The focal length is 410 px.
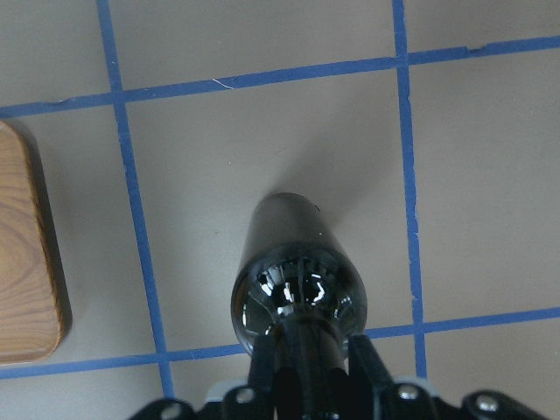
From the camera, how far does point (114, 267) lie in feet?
1.221

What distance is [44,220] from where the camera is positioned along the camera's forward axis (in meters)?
0.365

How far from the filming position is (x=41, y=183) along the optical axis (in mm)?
360

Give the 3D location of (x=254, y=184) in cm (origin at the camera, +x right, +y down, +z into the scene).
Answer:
(-2.4, -2.3, 36.0)

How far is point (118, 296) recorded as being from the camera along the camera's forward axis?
37.7cm

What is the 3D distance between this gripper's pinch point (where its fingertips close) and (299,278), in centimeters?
4.3

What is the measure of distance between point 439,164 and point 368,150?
0.208ft

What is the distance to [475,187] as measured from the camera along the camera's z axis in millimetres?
359

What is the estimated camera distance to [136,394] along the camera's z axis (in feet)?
1.286

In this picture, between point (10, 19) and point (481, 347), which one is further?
point (481, 347)

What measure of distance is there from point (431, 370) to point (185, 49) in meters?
0.367

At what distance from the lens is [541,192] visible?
35.9 centimetres

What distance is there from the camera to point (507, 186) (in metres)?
0.358

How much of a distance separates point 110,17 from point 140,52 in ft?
0.120

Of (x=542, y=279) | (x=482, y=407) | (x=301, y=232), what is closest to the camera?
(x=482, y=407)

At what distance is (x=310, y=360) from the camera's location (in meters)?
0.142

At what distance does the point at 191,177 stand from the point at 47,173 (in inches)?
5.00

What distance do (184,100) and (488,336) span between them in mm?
351

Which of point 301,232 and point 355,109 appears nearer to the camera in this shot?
point 301,232

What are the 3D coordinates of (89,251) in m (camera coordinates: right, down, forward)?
(-0.175, 0.038, 0.370)

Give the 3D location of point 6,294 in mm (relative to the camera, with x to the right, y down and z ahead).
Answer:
(-255, 78, 375)

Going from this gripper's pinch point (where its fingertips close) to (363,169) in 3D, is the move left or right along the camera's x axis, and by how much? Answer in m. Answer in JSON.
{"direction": "right", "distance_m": 0.060}

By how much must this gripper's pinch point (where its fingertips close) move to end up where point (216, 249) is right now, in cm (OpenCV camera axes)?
(-7.1, -2.2, 20.9)

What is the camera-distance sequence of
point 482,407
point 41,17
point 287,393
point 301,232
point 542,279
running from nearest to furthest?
point 482,407
point 287,393
point 301,232
point 41,17
point 542,279

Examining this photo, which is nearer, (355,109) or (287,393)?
(287,393)

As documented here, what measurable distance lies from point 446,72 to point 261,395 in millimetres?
320

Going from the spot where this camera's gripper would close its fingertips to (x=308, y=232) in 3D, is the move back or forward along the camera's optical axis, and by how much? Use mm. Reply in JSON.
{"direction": "forward", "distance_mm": 72}
